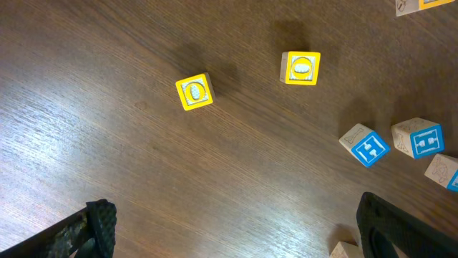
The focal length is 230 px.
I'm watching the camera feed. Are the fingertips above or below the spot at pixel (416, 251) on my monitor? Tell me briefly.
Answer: The fingertips appear above the spot at pixel (416, 251) in the 2D image.
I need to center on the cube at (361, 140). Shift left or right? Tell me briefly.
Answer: To grasp the cube at (361, 140), the jaws have to slide right.
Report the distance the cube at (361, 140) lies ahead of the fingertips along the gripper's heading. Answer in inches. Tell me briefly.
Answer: Looking down the gripper's axis, the fingertips are behind the cube at (361, 140) by 5.5 inches.
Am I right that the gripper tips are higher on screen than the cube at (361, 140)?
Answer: No.
